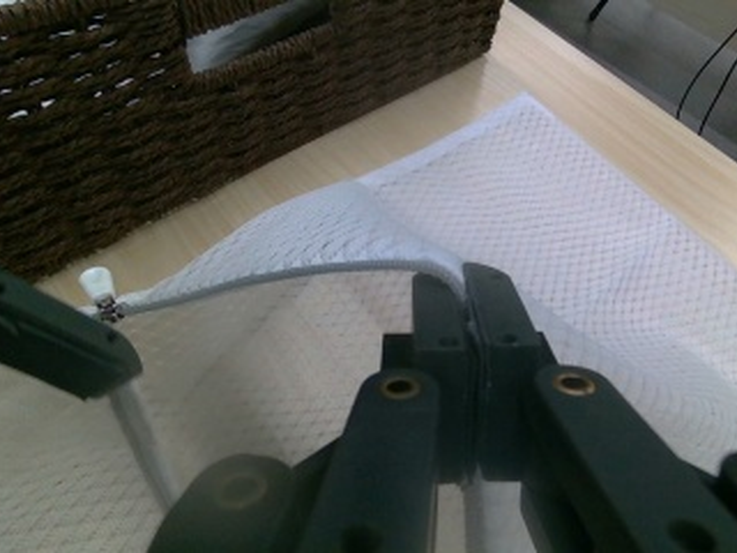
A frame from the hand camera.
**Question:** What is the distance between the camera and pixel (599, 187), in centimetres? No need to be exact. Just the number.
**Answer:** 31

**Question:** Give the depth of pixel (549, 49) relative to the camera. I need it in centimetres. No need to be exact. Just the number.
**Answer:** 38

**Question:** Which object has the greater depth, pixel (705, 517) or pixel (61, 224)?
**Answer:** pixel (61, 224)

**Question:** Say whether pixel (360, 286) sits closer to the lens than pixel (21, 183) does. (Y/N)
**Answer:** N

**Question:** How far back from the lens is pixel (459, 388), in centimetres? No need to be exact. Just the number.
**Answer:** 8

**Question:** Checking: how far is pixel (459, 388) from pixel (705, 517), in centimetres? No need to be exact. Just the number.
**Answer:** 4

